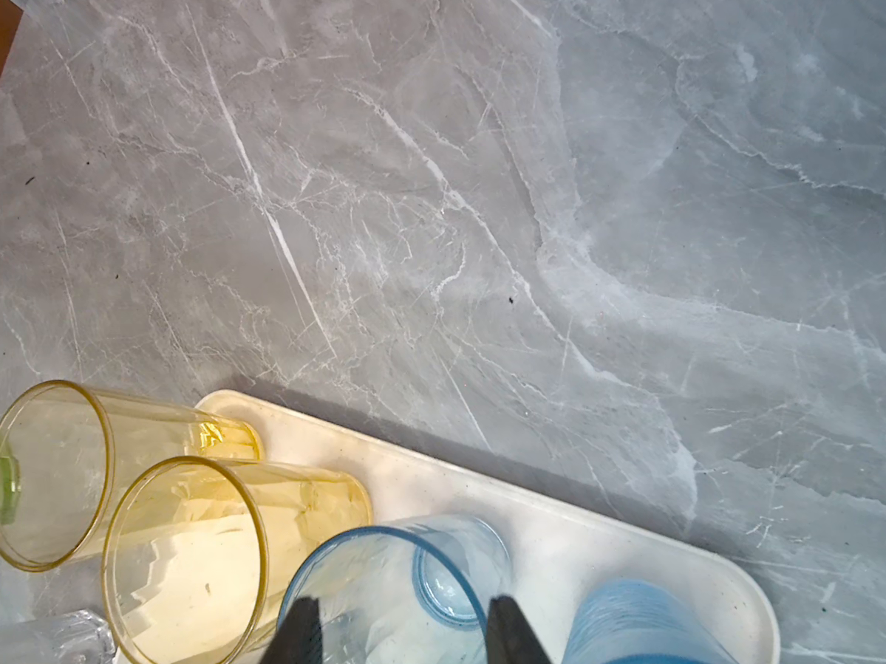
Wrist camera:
Sideways, where's the tray located at (573, 548) compared to the fingertips?
right 9.5 cm
How far back from the lens is the tray located at (573, 548)?
28.5 cm
